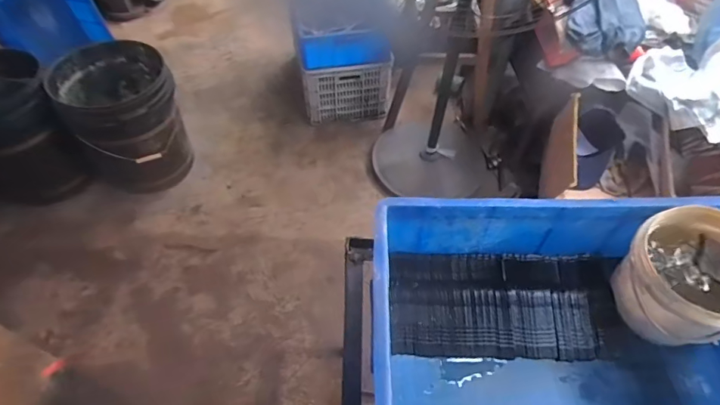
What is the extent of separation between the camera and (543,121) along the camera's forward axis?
5.875ft

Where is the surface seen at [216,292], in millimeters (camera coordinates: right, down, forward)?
(-454, 284, 1355)

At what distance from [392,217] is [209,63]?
177.8 centimetres

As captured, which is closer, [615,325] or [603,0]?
[615,325]

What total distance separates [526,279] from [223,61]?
6.182 ft

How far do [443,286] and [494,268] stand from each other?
0.088 m

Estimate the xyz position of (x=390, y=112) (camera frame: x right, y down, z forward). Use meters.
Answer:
(0.137, -0.401, 1.913)

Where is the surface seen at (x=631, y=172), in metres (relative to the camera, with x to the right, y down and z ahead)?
(0.915, -0.101, 1.439)

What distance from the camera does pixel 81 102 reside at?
4.753 ft

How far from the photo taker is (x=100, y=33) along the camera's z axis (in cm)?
179.8

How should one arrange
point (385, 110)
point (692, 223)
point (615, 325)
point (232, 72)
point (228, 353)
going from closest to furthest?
1. point (692, 223)
2. point (615, 325)
3. point (228, 353)
4. point (385, 110)
5. point (232, 72)

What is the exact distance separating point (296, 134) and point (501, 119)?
2.997 feet

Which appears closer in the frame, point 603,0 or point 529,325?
point 529,325

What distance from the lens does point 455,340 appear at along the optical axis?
625 millimetres

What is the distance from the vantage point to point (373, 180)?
166.1 centimetres

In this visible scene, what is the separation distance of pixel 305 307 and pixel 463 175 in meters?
0.775

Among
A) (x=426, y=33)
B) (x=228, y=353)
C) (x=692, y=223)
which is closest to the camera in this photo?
(x=692, y=223)

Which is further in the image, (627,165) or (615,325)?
(627,165)

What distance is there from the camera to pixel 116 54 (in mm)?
1447

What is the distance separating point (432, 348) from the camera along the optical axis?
621 mm

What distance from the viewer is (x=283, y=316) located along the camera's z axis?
135.3cm

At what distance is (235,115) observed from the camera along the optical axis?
1.847 m

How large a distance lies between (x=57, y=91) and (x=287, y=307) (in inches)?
40.09
